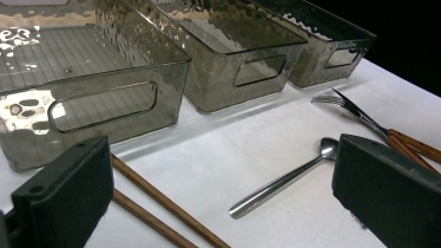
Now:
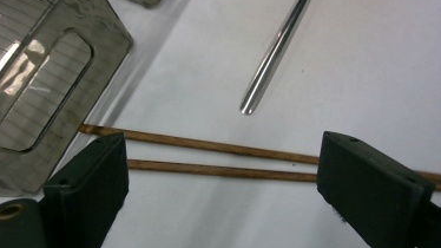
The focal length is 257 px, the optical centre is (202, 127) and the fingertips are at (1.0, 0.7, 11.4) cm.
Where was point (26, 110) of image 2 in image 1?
[77, 112]
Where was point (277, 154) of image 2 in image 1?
out of view
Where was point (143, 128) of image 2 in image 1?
[146, 177]
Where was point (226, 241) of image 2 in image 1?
out of view
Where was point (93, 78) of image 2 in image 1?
[132, 125]
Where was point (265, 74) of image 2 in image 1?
[260, 197]
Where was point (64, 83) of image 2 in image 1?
[109, 114]
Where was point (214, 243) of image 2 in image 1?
out of view
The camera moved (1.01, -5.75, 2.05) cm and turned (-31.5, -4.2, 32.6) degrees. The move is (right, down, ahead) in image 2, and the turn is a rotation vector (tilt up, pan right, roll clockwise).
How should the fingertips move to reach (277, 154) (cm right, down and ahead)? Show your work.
Match in image 1: out of view, so can't triangulate
Depth ~ 17.1 cm
Right of the camera = (x - centre x) * depth / focal length = (277 - 202) * 17.1 / 257 = 5.0 cm
Down from the camera = (y - centre y) * depth / focal length = (154 - 127) * 17.1 / 257 = 1.8 cm
From the fingertips = (right, down, depth) - fingertips = (5.0, 1.8, 17.1) - (1.0, 0.7, 11.4) = (4.0, 1.1, 5.7) cm
Is that point where the fingertips would close? no
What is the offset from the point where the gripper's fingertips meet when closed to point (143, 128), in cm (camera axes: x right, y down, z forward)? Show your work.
Match in image 1: (146, 177)
Lens distortion: small
Without the rotation = (146, 177) rotated by (31.5, 4.2, -32.6) degrees = (160, 57)
Parallax in y = 57 - 128 = -71 px
Pixels from centre = 57 - 127 = -70 px
Depth = (focal length * move down - pixels from centre * move ahead) / parallax = (257 * (-5.75) - (-70) * 2.05) / (-71) = (-1477.75 - (-143.5)) / (-71) = -1334.25 / (-71) = 18.8 cm
Right of the camera = (x - centre x) * depth / focal length = (143 - 202) * 18.8 / 257 = -4.3 cm
Down from the camera = (y - centre y) * depth / focal length = (128 - 127) * 18.8 / 257 = 0.1 cm
From the fingertips = (right, down, depth) - fingertips = (-4.3, 0.1, 18.8) - (1.0, 0.7, 11.4) = (-5.3, -0.6, 7.4) cm
Is that point where the fingertips would close? no
